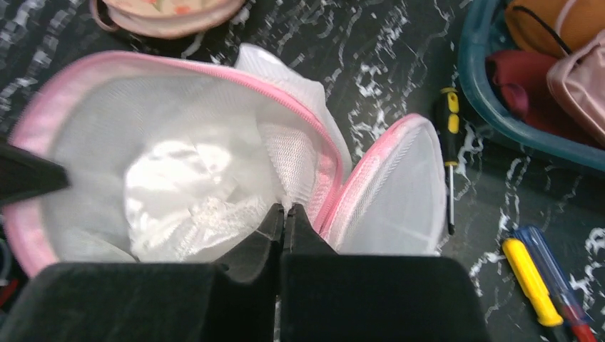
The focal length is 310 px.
The point at [315, 25] to the point at [472, 151], how far in inches?
9.5 inches
The point at [275, 122] to the point at [130, 41], how far in inches?
14.0 inches
The point at [144, 14] to the point at [476, 26], how far in inches?
13.9 inches
What distance separates the point at [472, 151] from the camera in inches?
13.5 inches
Which is farther from the spot the photo was taken from, the point at [130, 41] or the point at [144, 14]?
the point at [130, 41]
Camera-wise, the point at [476, 26] or the point at [315, 25], which is closer?
the point at [476, 26]
Please identify which of the point at [409, 110] and the point at [275, 122] is nearest the camera.
the point at [275, 122]
